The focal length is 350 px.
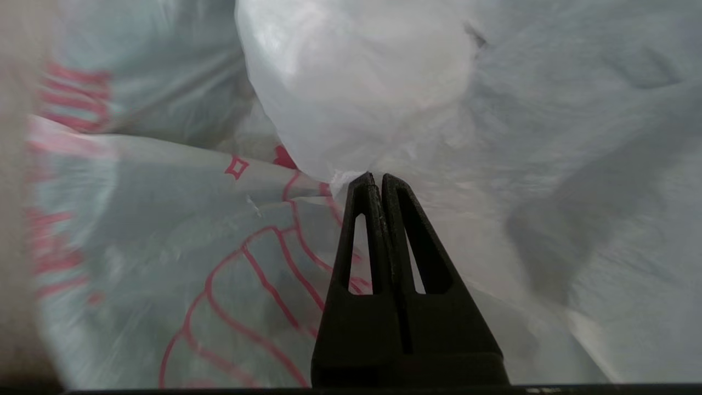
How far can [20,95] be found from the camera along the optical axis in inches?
14.93

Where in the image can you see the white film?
[351,110]

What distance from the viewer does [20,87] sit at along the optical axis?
0.38m

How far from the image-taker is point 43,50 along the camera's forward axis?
1.221ft
